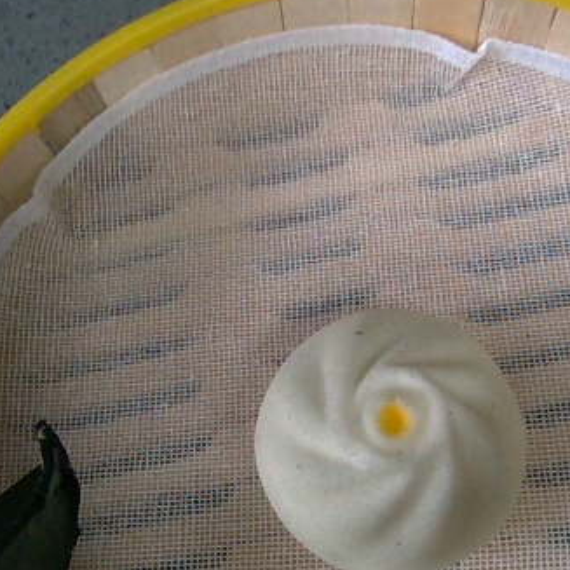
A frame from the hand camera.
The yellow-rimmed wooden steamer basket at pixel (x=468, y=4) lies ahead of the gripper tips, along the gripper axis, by 0.11 m.
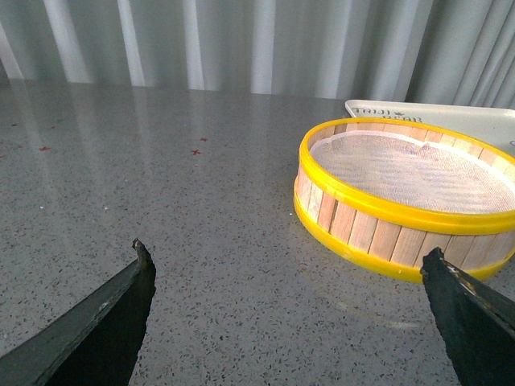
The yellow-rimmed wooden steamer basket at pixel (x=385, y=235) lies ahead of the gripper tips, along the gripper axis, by 0.13 m.
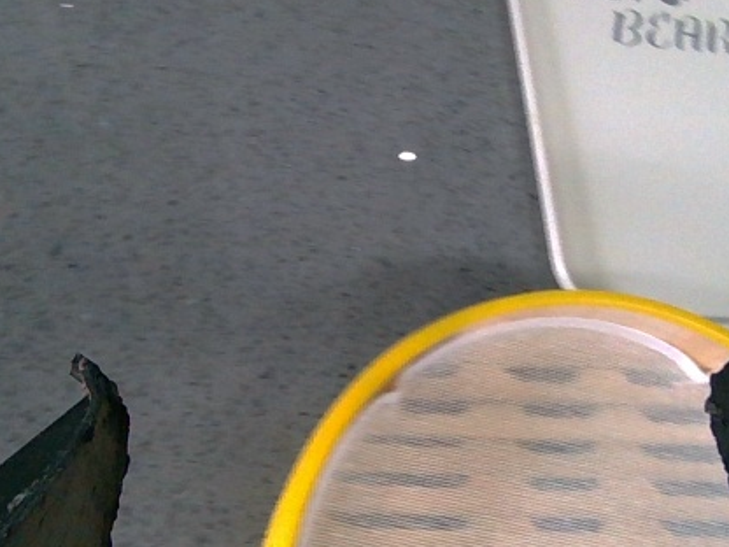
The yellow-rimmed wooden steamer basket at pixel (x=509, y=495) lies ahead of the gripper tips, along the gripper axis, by 0.09 m.
